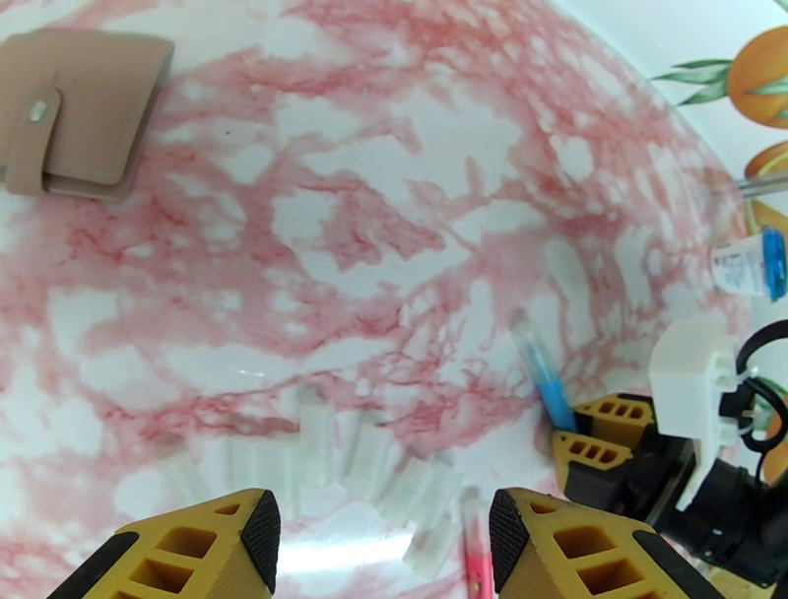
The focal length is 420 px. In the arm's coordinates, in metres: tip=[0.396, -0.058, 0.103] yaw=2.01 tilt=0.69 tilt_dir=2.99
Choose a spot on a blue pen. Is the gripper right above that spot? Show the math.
Blue pen: at (532, 348)
Where the gripper would land: (298, 428)
Error right in the picture ~ 0.141 m
Error up in the picture ~ 0.035 m
Picture right, in the arm's axes = (cos(yaw), sin(yaw)) = (cos(2.01), sin(2.01)) = (-0.425, 0.905)
Picture up, in the arm's axes = (-sin(yaw), cos(yaw)) = (-0.905, -0.425)
Move = error right * picture right + error up * picture up = 0.141 * (-0.425, 0.905) + 0.035 * (-0.905, -0.425) = (-0.092, 0.113) m
New position = tip + move = (0.396, -0.058) + (-0.092, 0.113) = (0.304, 0.055) m
Distance to move = sqrt((-0.092)**2 + 0.113**2) = 0.146 m
Lined up (within 0.02 m)? 0.146 >= 0.02, so no
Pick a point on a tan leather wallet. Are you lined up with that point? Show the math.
Tan leather wallet: at (78, 90)
Where the gripper would land: (298, 428)
Error right in the picture ~ -0.115 m
Error up in the picture ~ 0.143 m
Picture right, in the arm's axes = (cos(yaw), sin(yaw)) = (cos(2.01), sin(2.01)) = (-0.425, 0.905)
Picture up, in the arm's axes = (-sin(yaw), cos(yaw)) = (-0.905, -0.425)
Move = error right * picture right + error up * picture up = -0.115 * (-0.425, 0.905) + 0.143 * (-0.905, -0.425) = (-0.081, -0.165) m
New position = tip + move = (0.396, -0.058) + (-0.081, -0.165) = (0.315, -0.223) m
Distance to move = sqrt((-0.081)**2 + (-0.165)**2) = 0.184 m
Lined up (within 0.02 m)? 0.184 >= 0.02, so no
